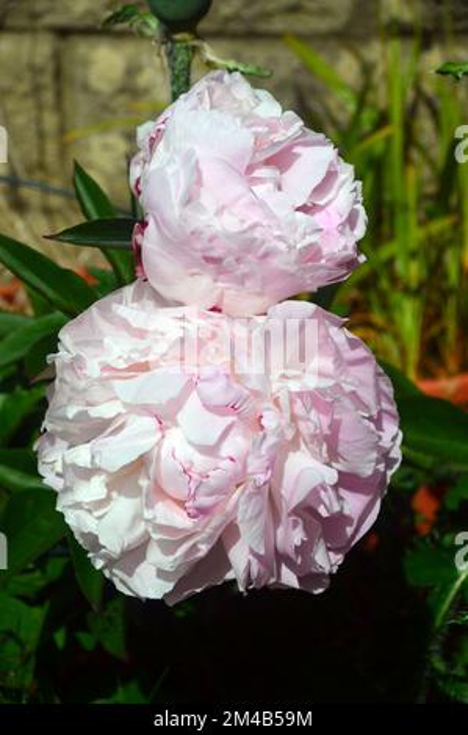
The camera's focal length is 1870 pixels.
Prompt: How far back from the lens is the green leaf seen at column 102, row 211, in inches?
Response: 35.9

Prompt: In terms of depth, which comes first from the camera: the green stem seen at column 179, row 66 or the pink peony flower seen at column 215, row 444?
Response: pink peony flower

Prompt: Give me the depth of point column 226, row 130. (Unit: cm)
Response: 73.2

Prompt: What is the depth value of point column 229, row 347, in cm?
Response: 72.7

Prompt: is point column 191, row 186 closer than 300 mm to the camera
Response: No.

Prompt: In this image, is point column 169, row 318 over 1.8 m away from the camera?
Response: No.

